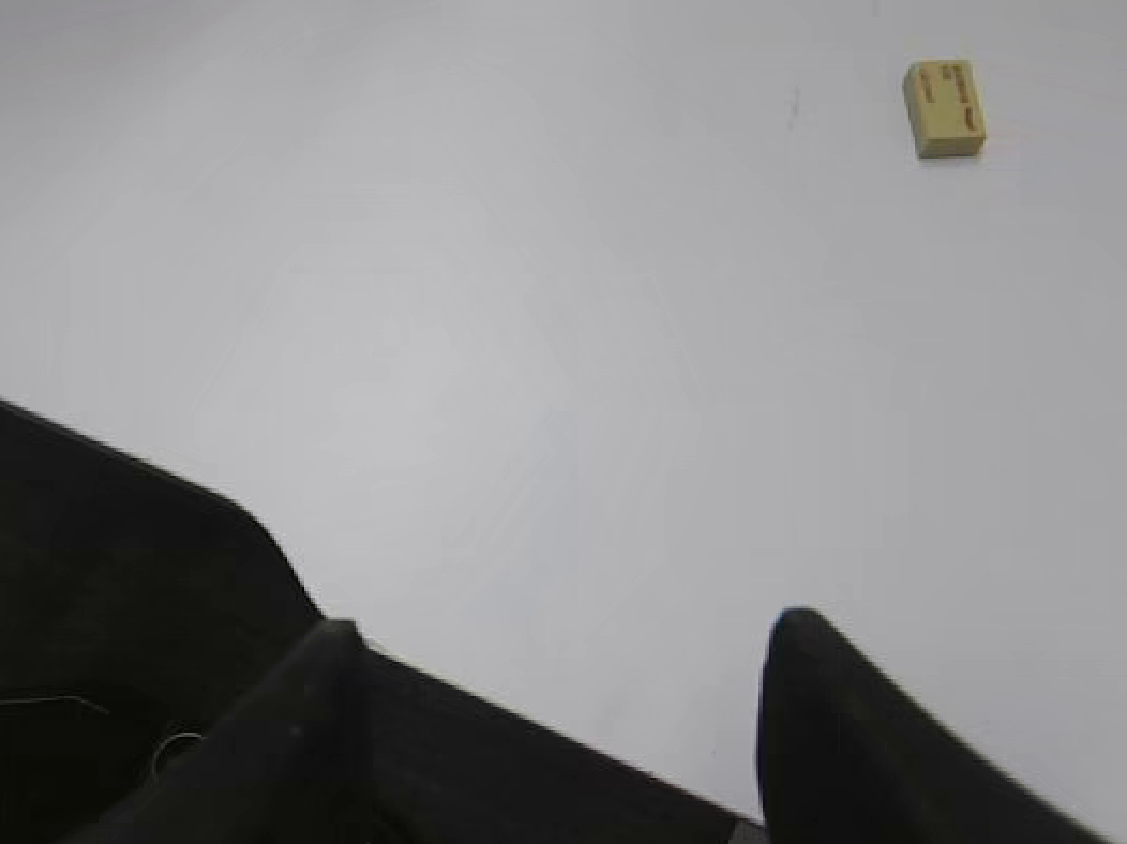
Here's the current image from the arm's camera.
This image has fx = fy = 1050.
The breadth of the yellow eraser is about 23 millimetres.
The physical length of the yellow eraser comes to roughly 34 millimetres.
From the lens, the yellow eraser is about 364 millimetres away.
